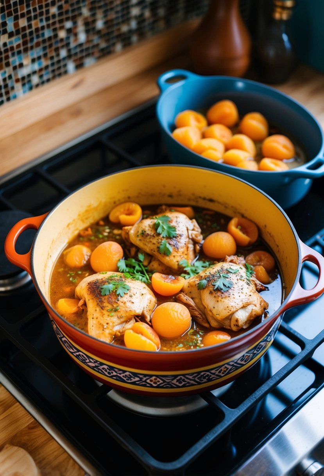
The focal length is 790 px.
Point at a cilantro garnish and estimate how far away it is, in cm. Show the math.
Position in the image: (134, 268)
Opposite edges: (119, 259), (150, 280)
Size in the image = sqrt((150 - 119)^2 + (280 - 259)^2) = 37 px
True size ≈ 4.4 cm
Distance from the camera = focal length * true size / size in the image = 790 * 4.4 / 37 = 93.9 cm
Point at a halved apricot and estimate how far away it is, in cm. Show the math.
Position in the image: (171, 319)
Opposite edges: (151, 321), (191, 317)
Size in the image = sqrt((191 - 151)^2 + (321 - 317)^2) = 40 px
True size ≈ 4.3 cm
Distance from the camera = focal length * true size / size in the image = 790 * 4.3 / 40 = 84.9 cm
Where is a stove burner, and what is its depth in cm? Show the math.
Position in the image: (161, 403)
Opposite edges: (111, 400), (228, 389)
Size in the image = sqrt((228 - 111)^2 + (400 - 389)^2) = 118 px
True size ≈ 12.8 cm
Distance from the camera = focal length * true size / size in the image = 790 * 12.8 / 118 = 85.7 cm
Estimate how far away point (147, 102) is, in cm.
119.9
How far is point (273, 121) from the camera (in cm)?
115.7
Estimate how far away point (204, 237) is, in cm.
97.3
